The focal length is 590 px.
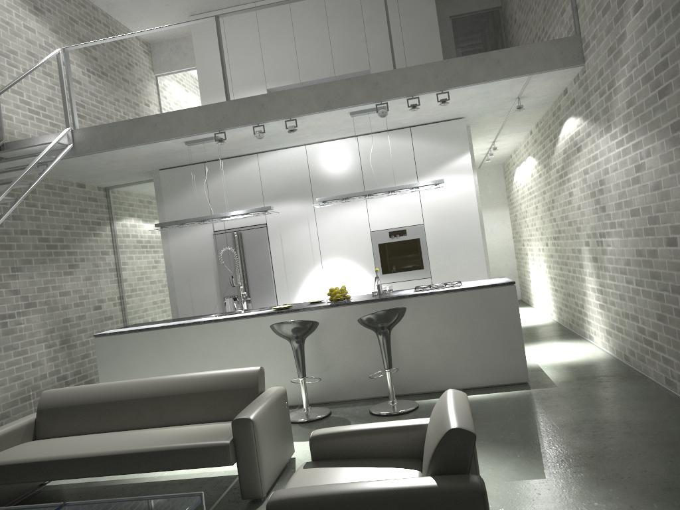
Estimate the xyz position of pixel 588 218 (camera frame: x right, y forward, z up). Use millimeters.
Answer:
(2747, 6523, 408)

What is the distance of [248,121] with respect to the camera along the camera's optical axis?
21.0 feet

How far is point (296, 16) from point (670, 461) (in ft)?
29.0

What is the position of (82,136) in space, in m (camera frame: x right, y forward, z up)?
(-2.94, 6.71, 1.35)

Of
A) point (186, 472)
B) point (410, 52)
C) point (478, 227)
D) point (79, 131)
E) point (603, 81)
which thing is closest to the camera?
point (186, 472)

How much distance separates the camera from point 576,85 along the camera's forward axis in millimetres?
6241

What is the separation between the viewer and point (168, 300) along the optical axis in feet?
29.1

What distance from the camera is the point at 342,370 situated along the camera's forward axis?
587 cm

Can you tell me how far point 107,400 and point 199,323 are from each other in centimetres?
174

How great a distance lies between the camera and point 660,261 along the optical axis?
459cm

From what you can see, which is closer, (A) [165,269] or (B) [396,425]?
(B) [396,425]

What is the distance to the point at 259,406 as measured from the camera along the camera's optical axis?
3.82m

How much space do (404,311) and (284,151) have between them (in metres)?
3.49

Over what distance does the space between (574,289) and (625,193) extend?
276cm

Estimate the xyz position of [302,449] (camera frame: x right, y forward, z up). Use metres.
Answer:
(-0.29, 4.55, -1.50)

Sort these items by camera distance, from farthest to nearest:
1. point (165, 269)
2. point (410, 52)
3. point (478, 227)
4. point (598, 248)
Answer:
point (410, 52) > point (165, 269) > point (478, 227) > point (598, 248)

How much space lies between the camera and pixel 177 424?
428 centimetres

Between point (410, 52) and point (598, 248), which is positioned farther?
point (410, 52)

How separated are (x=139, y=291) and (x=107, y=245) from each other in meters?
0.83

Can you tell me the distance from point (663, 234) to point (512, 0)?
6009mm

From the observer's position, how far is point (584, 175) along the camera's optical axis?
644 cm

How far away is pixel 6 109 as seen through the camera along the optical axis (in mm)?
7058

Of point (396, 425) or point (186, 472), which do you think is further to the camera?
point (186, 472)
